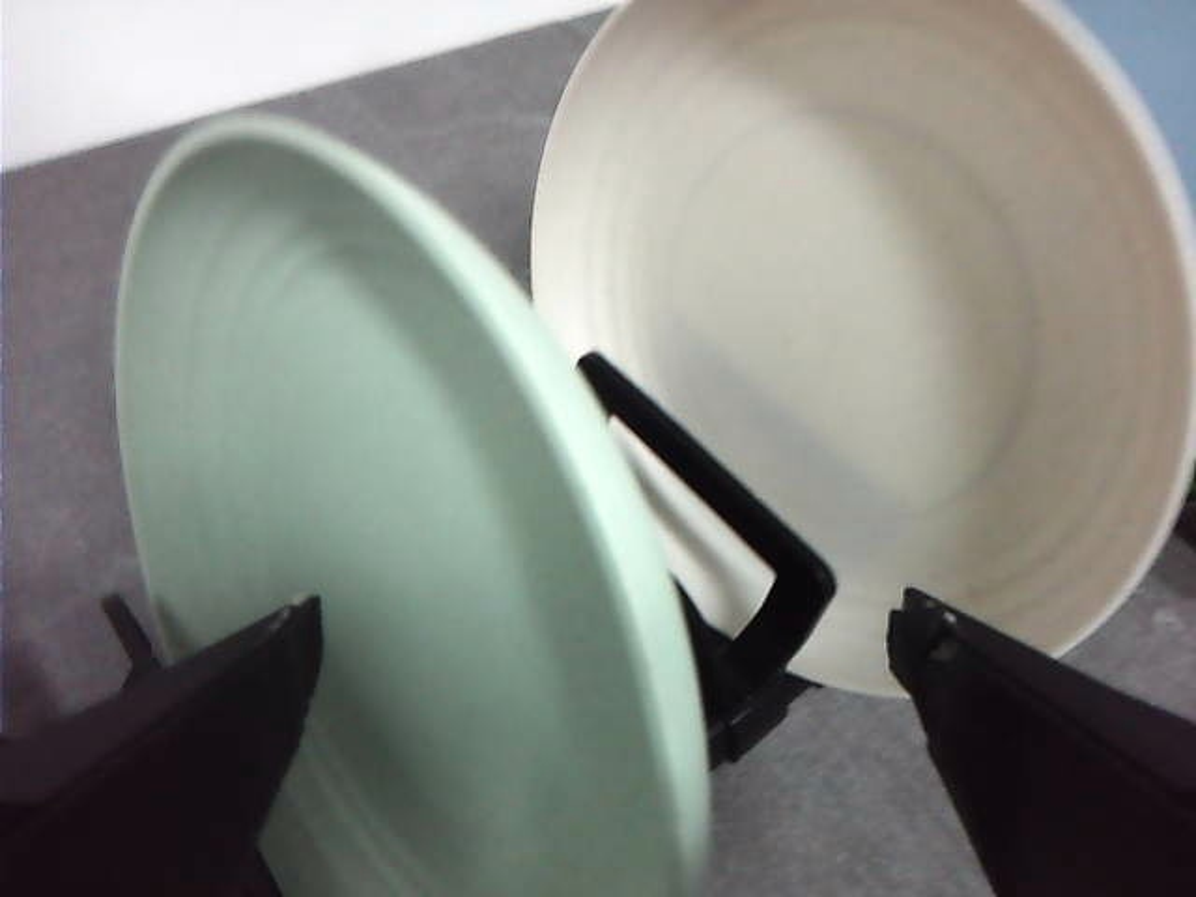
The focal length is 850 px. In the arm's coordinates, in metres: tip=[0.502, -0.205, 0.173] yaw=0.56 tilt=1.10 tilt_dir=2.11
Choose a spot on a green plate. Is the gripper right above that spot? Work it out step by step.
Green plate: pixel (359, 428)
Spot straight below the gripper: (611, 621)
Error right in the image ≈ -0.053 m
Error up in the image ≈ 0.055 m
Image right, in the arm's axes = (cos(yaw), sin(yaw)) = (cos(0.56), sin(0.56)) = (0.847, 0.531)
Image up, in the arm's axes = (-sin(yaw), cos(yaw)) = (-0.531, 0.847)
Move = error right · image right + error up · image up = -0.053 · (0.847, 0.531) + 0.055 · (-0.531, 0.847) = (-0.074, 0.018) m
Goal = tip + move = (0.502, -0.205) + (-0.074, 0.018) = (0.428, -0.187) m
Length of the move = √((-0.074)² + 0.018²) = 0.076 m
Lined up (within 0.02 m)? 0.076 ≥ 0.02, so no
